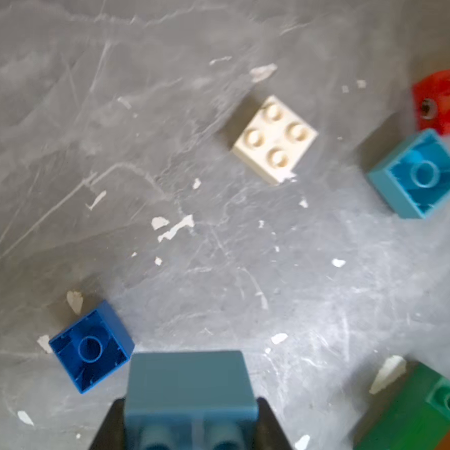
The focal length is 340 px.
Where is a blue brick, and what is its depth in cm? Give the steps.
Pixel: (190, 403)
Edge pixels: (126, 435), (253, 431)
Span in the image = √((253 − 126)² + (435 − 431)²) = 127 px
Actual span ≈ 3.0 cm
Distance = focal length × actual span ÷ span in the image = 340 × 3.0 ÷ 127 = 8.0 cm
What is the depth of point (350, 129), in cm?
19.7
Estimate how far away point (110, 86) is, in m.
0.20
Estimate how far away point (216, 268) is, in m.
0.20
